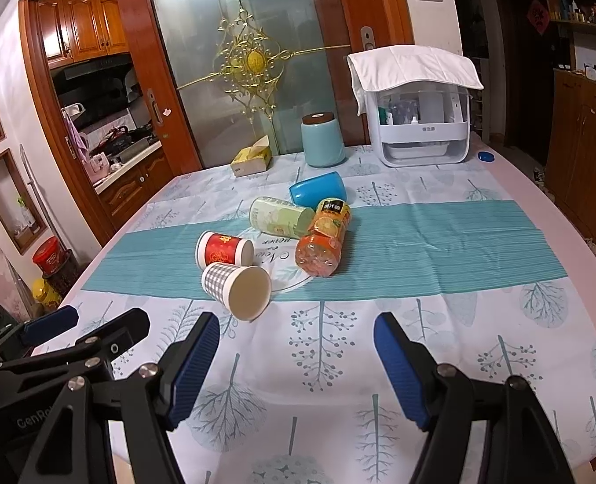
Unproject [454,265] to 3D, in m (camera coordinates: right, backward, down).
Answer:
(0.230, -0.347, 0.034)

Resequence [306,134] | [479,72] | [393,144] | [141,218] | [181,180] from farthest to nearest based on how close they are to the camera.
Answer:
[479,72], [181,180], [141,218], [306,134], [393,144]

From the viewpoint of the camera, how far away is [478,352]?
237mm

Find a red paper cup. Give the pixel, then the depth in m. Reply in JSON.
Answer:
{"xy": [223, 250], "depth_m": 0.402}

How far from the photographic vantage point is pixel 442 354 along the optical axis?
0.823 ft

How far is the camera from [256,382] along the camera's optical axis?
27.5 centimetres

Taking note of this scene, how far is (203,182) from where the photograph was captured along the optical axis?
821 millimetres

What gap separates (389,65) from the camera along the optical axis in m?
0.468

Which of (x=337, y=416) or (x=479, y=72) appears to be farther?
(x=479, y=72)

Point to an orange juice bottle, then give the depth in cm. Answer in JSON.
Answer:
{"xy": [323, 238], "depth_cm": 36.5}

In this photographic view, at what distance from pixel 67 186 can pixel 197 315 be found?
1.324 m

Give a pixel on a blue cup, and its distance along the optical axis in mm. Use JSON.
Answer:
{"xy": [317, 190], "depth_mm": 500}

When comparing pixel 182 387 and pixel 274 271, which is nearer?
pixel 182 387

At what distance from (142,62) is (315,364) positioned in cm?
106.0

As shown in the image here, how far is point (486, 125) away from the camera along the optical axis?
231.8 centimetres

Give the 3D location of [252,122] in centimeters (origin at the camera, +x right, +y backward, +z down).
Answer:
(-15.5, -84.7, -40.7)

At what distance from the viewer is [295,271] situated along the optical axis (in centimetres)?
41.0

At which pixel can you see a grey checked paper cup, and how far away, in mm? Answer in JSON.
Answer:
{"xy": [236, 285], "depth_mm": 321}

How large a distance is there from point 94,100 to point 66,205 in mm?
1075

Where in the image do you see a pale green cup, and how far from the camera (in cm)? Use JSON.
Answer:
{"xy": [280, 216], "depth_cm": 44.9}

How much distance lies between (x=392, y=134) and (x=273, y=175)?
33.8cm

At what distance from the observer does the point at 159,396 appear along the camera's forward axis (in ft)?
0.221
